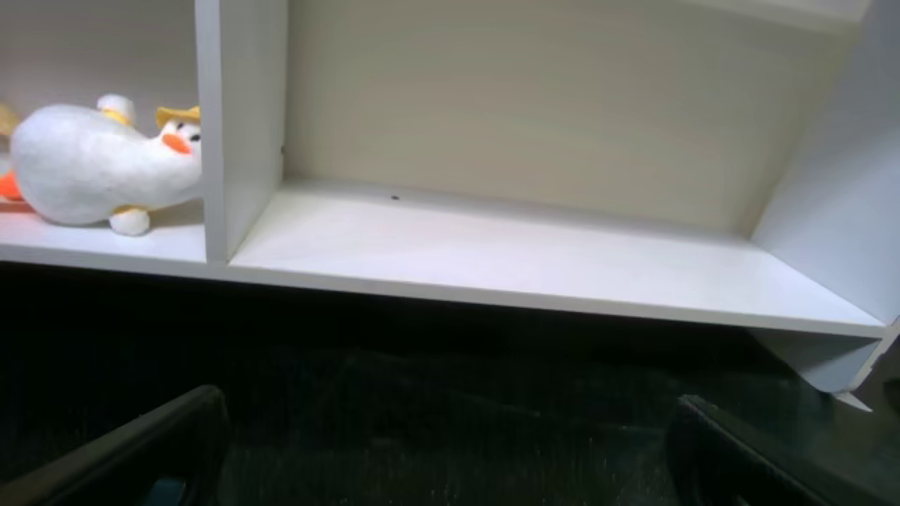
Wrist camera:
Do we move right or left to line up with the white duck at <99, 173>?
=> left
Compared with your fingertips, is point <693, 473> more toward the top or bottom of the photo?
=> bottom
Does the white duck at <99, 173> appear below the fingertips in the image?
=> no
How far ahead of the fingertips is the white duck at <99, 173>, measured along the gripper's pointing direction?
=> 205 mm
